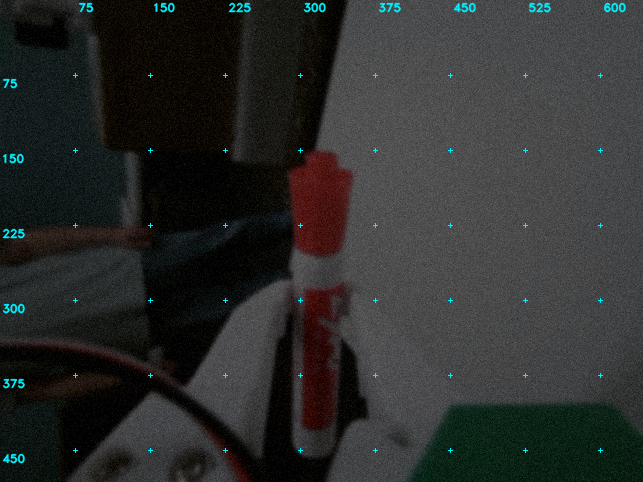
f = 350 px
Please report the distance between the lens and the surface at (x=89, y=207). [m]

Around 2.238 metres.

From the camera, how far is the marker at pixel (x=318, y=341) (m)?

Around 0.147 metres.

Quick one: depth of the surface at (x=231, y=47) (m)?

Around 0.636 metres.

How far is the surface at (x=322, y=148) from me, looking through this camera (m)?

Around 0.404 metres.

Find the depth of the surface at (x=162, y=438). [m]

Around 0.067 metres.

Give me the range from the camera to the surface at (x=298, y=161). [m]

Around 0.753 metres.

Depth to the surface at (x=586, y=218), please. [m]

Around 0.194 metres.

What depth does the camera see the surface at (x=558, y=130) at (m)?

Around 0.201 metres.

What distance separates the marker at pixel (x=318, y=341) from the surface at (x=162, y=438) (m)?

Around 0.085 metres.

